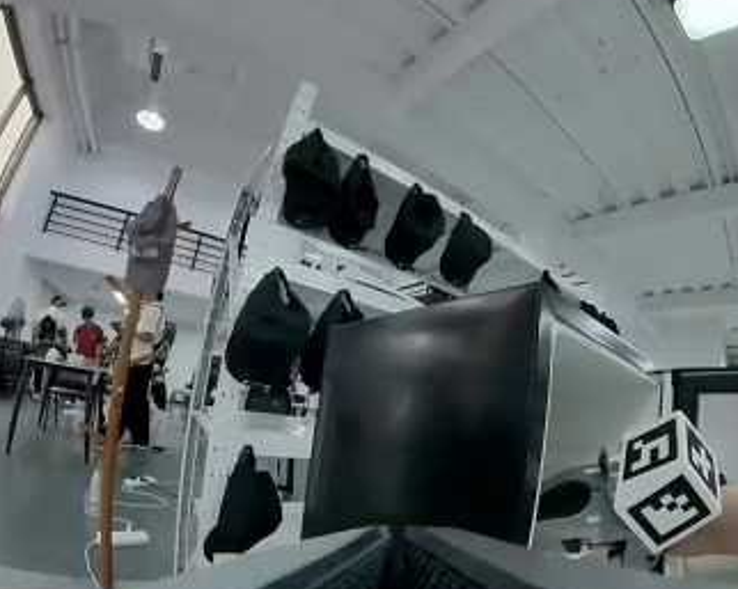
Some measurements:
**Question:** How far is the fridge at (432, 413) from me, looking through this camera (centimeters)? Roughly is fine. Spell it out. Don't guess: give 'none' if it isn't shown.
**Answer:** Twenty-nine centimetres.

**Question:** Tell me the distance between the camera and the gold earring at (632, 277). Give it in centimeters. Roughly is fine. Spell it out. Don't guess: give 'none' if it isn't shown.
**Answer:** none

